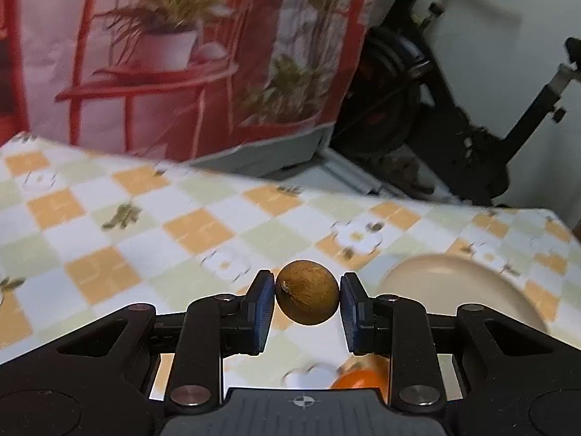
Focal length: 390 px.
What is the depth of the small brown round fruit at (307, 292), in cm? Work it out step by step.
Actual size ~ 2.6 cm
Edge pixels: (307, 260), (307, 325)
Apparent size = 325 - 260 = 65 px
Distance = focal length * actual size / apparent size = 390 * 2.6 / 65 = 15.6 cm
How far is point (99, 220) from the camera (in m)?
0.36
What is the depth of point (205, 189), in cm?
44.7
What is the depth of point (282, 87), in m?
1.11
